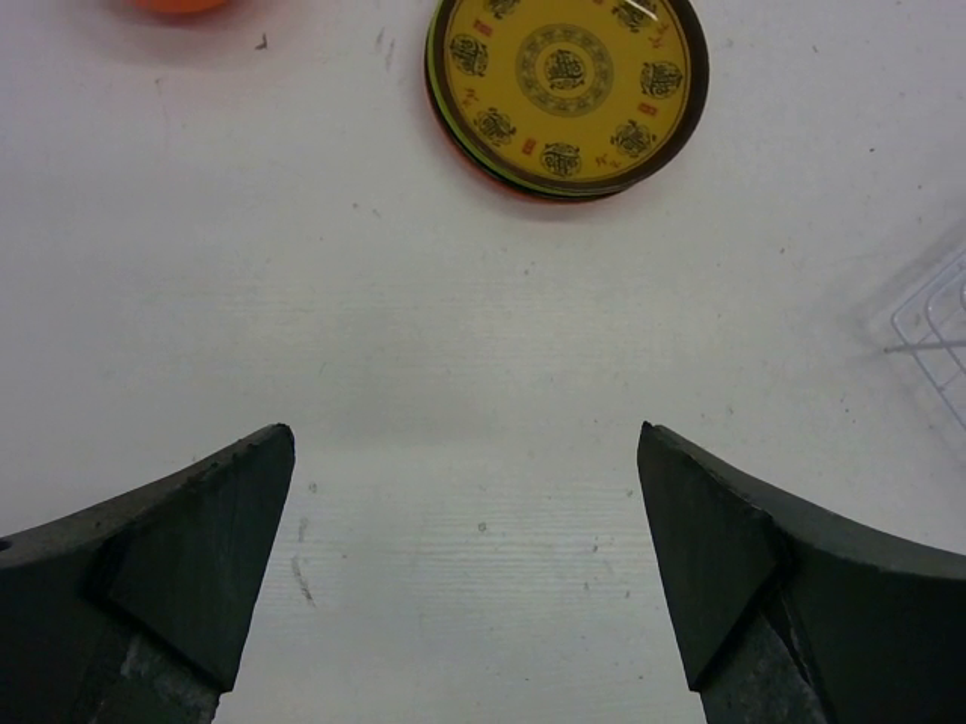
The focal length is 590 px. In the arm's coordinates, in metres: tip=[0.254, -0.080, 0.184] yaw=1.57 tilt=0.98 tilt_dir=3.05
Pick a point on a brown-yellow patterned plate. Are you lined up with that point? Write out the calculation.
Brown-yellow patterned plate: pixel (571, 97)
Going straight down, the gripper lands at: (428, 454)
Gap right in the image ~ 0.074 m
Gap up in the image ~ 0.196 m
Image right, in the arm's axes = (cos(yaw), sin(yaw)) = (cos(1.57), sin(1.57)) = (0.001, 1.000)
Image up, in the arm's axes = (-sin(yaw), cos(yaw)) = (-1.000, 0.001)
Move = gap right * image right + gap up * image up = 0.074 * (0.001, 1.000) + 0.196 * (-1.000, 0.001) = (-0.196, 0.074) m
Target = tip + move = (0.254, -0.080) + (-0.196, 0.074) = (0.058, -0.006) m
Length of the move = sqrt((-0.196)**2 + 0.074**2) = 0.210 m
Lined up (within 0.02 m)? 0.210 >= 0.02, so no
